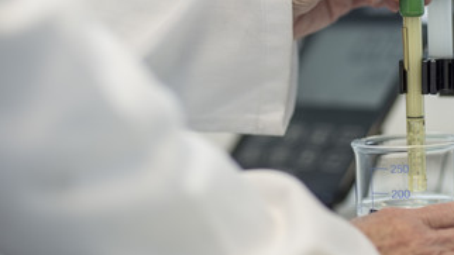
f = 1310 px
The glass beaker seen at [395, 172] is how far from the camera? 80.5 cm
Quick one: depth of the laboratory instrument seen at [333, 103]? 118.2 cm
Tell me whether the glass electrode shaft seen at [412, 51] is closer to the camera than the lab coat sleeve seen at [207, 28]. yes
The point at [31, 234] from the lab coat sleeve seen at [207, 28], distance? 35.1 cm
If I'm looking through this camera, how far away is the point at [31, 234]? 63.5 cm
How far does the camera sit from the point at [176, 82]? 98.0 cm
